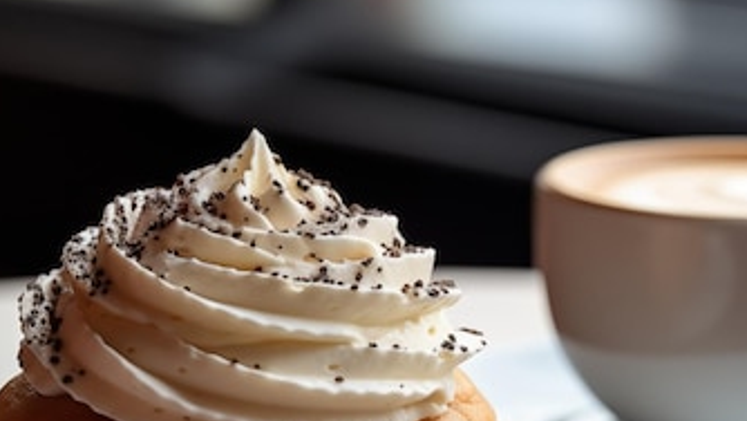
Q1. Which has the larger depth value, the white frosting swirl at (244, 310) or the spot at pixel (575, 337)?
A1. the spot at pixel (575, 337)

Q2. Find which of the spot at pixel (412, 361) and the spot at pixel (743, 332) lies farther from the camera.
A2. the spot at pixel (743, 332)

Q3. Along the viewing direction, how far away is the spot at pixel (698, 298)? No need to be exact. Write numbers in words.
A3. six hundred twenty-four millimetres

